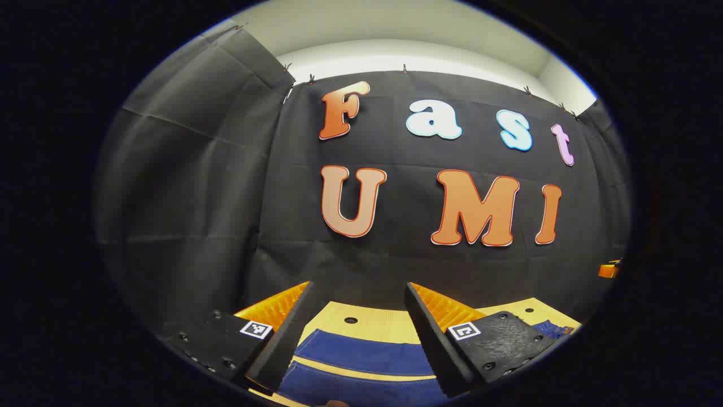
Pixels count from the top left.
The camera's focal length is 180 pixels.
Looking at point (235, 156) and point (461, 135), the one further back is point (235, 156).
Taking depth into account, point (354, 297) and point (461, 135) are 39.6 in apart.
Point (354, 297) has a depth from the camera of 32.4 in.
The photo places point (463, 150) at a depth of 25.0 in.
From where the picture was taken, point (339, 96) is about 32.9 in away.
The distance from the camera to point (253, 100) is 28.1 in.
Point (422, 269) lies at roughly 28.2 in from the camera.
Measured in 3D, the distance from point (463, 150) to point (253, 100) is 44.1 in.
